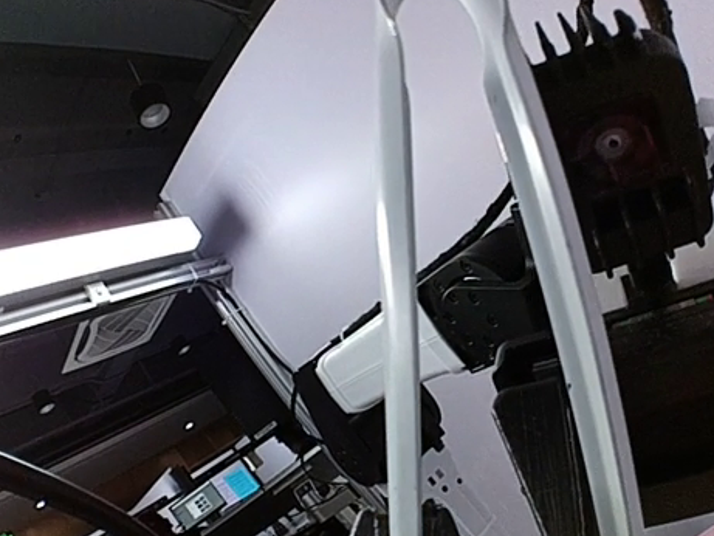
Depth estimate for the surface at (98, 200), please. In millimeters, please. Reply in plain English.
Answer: The distance between the lens and the surface at (98, 200) is 3022 millimeters.
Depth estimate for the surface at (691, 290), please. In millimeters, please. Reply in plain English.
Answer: The distance between the lens and the surface at (691, 290) is 133 millimeters.
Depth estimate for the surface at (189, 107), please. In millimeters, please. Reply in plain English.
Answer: The distance between the lens and the surface at (189, 107) is 2973 millimeters.
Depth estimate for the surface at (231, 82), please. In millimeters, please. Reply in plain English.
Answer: The distance between the lens and the surface at (231, 82) is 785 millimeters.
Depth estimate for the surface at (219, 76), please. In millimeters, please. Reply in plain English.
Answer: The distance between the lens and the surface at (219, 76) is 2803 millimeters.
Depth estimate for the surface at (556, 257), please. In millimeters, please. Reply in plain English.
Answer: The distance between the lens and the surface at (556, 257) is 90 millimeters.
